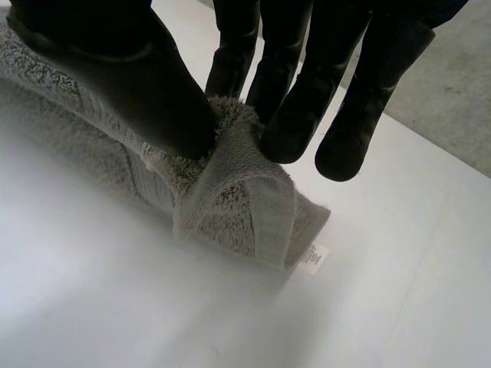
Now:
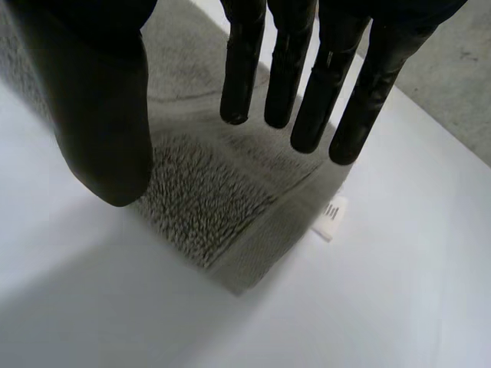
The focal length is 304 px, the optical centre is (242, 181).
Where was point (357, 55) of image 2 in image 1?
hidden
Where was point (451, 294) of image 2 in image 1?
[411, 301]
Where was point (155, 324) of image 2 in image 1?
[221, 329]
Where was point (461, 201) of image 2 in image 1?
[441, 224]
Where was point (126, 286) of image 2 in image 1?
[206, 312]
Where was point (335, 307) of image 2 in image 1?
[318, 315]
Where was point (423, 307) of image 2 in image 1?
[384, 311]
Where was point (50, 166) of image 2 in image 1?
[164, 258]
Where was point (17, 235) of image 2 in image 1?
[159, 294]
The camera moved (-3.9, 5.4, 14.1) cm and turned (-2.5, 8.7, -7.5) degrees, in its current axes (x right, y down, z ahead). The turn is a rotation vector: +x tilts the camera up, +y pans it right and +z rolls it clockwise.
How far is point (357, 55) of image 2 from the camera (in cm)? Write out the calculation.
Same point in image 1: hidden, so can't triangulate
Depth by eye ≈ 59.5 cm
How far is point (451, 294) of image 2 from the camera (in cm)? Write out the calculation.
Same point in image 1: (411, 301)
Lens distortion: small
Corrected for the turn = (411, 301) rotated by (2.5, -8.7, 7.5) degrees = (338, 295)
Shift in x = 338 − 451 = -113 px
Pixels from centre = 338 − 242 = 96 px
Depth = (focal length × move right − pixels from centre × move ahead) / shift = (304 × (-3.9) − 96 × 14.1) / (-113) = (-1185.6 − 1353.6) / (-113) = -2539.2 / (-113) = 22.5 cm
